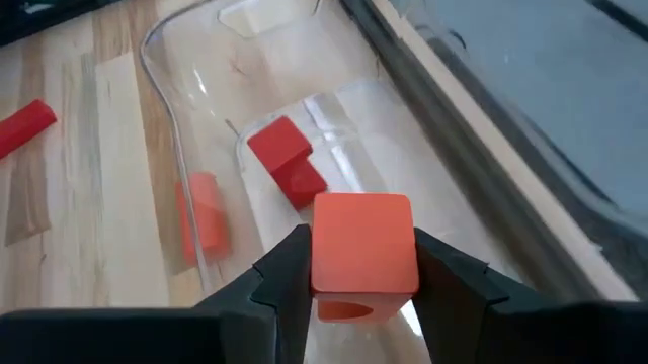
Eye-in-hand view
If someone at the camera is told to take the leftmost of the two, which do they pick, the orange bar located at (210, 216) or the red block located at (21, 126)?

The red block.

In image coordinates where x increases rightward, what sign, negative or positive, does the horizontal displacement from the red block located at (21, 126) to the orange bar have?

Positive.

If the image were displayed upside down on a monitor, which of the red block located at (21, 126) or the orange arch block located at (362, 268) would a viewer see further down the screen?

The red block.

Cropping away the lower part of the picture bit by bit, which of the orange bar or the red block located at (21, 126) is the last to remain?

The red block.

